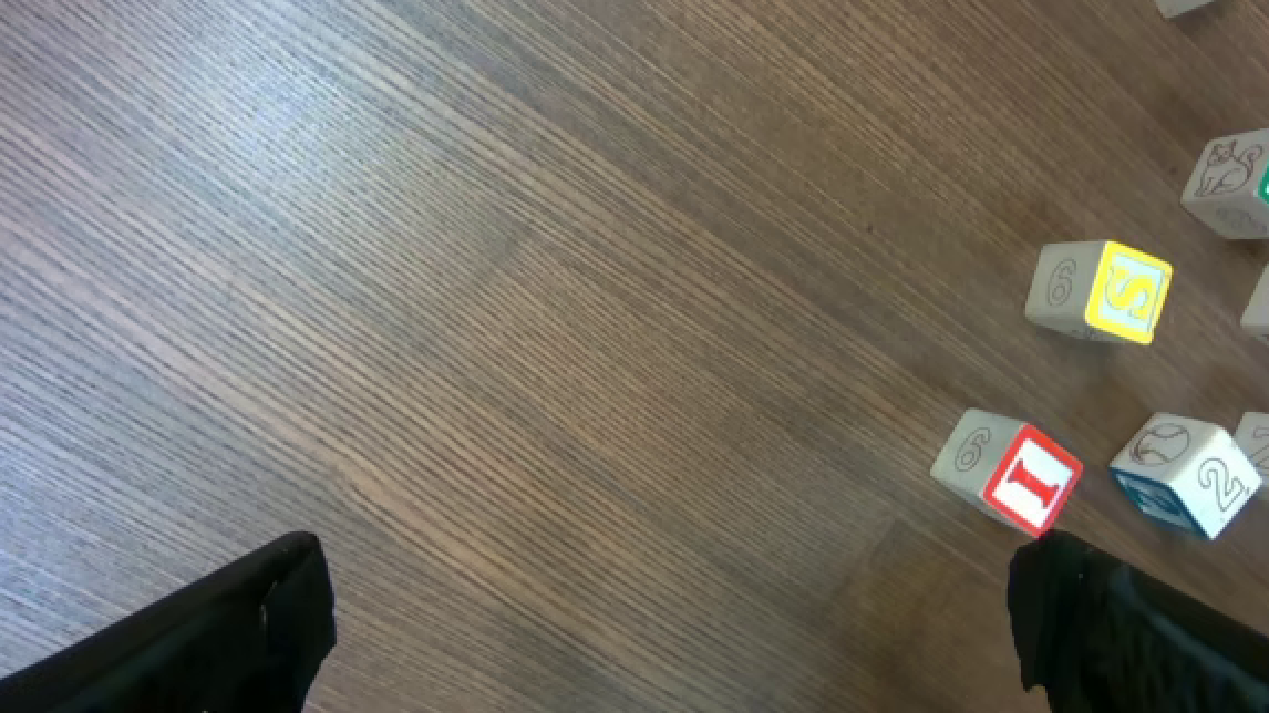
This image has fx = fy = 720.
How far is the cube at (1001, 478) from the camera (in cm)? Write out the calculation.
Physical span: about 3.2 cm
Endpoints: (982, 511), (1032, 427)
Span in the image = sqrt((1032 - 982)^2 + (511 - 427)^2) = 98 px
Depth = focal length * physical span / span in the image = 720 * 3.2 / 98 = 23.5 cm
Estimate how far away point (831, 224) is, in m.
0.252
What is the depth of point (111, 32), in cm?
20.2
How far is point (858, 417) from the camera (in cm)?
25.6
